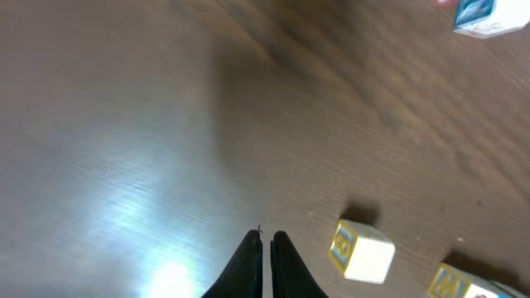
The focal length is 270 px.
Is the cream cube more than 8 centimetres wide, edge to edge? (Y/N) N.
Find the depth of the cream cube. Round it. 18 centimetres.
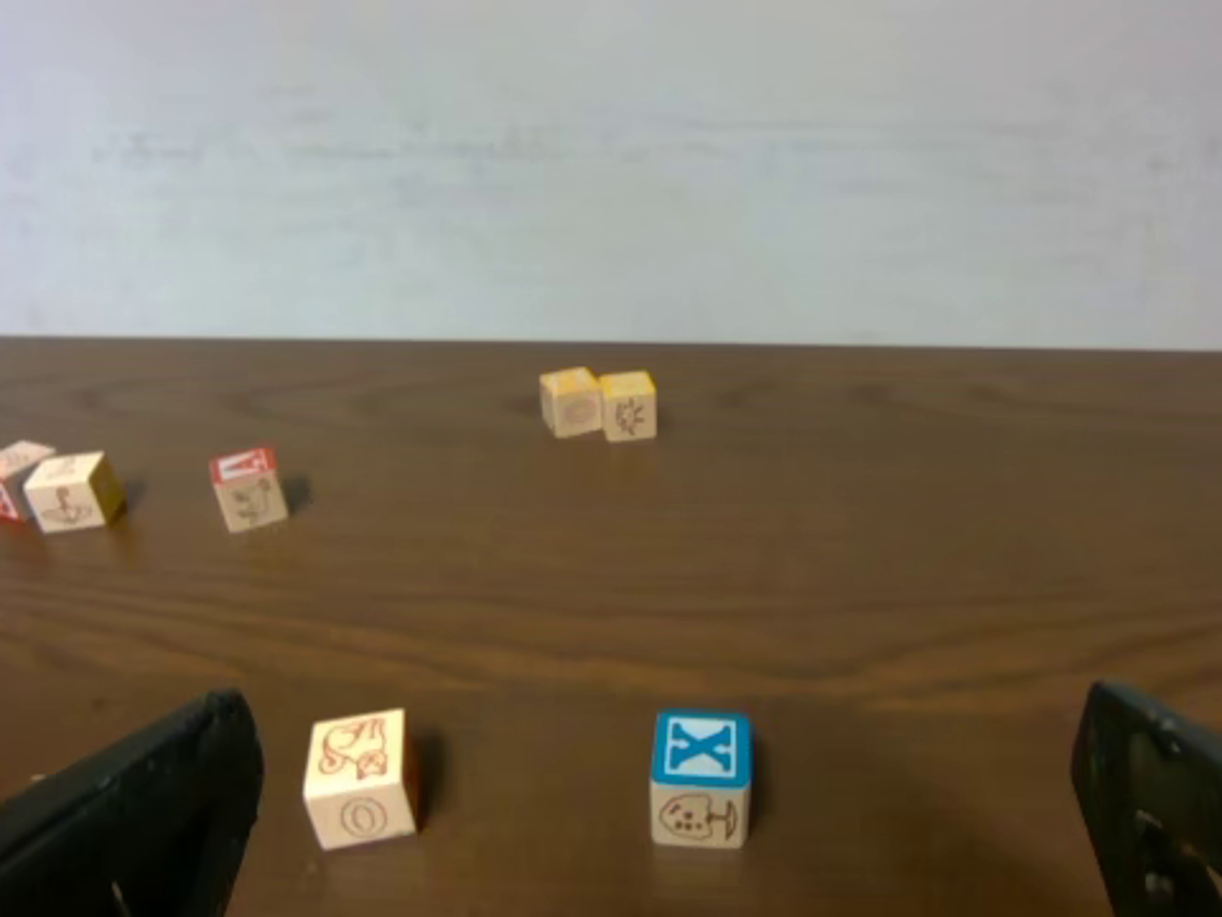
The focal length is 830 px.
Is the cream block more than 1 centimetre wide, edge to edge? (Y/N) Y.
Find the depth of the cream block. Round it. 26 centimetres.
